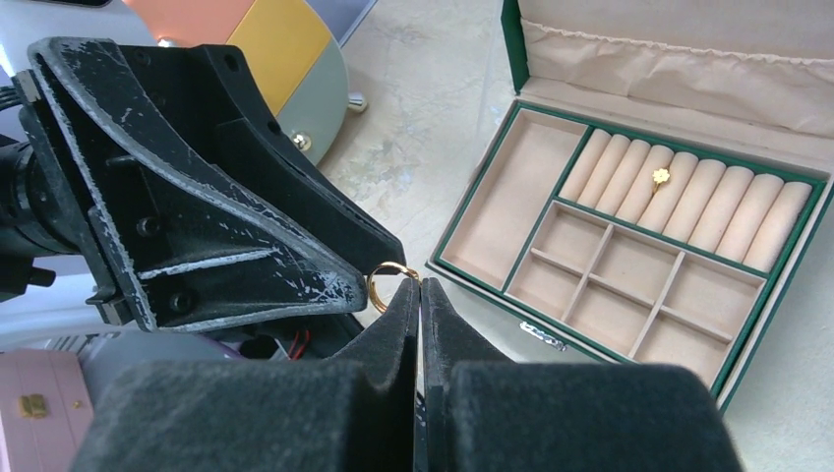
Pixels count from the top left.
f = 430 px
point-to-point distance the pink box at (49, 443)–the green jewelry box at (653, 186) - 73 cm
